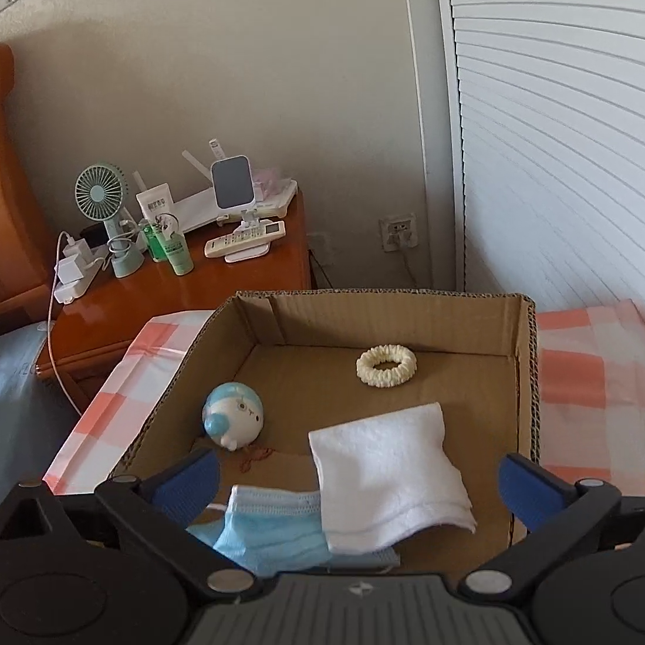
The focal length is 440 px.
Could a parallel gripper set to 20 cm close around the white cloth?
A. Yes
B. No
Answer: A. Yes
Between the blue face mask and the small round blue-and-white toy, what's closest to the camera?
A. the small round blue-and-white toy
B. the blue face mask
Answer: B. the blue face mask
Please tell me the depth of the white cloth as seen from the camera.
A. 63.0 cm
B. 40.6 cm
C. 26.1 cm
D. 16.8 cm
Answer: C. 26.1 cm
